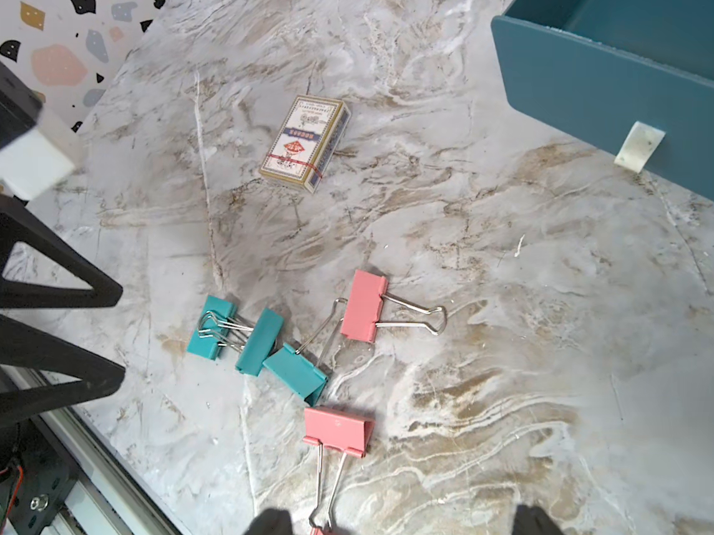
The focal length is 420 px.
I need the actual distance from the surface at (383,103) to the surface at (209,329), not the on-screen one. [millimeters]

255 mm

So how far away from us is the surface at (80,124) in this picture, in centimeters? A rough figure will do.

70 cm

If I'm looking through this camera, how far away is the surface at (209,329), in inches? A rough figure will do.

15 in

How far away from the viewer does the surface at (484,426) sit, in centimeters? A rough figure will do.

27 cm

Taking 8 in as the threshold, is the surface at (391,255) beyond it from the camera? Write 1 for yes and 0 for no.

1

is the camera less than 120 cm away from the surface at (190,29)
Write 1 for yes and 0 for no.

1

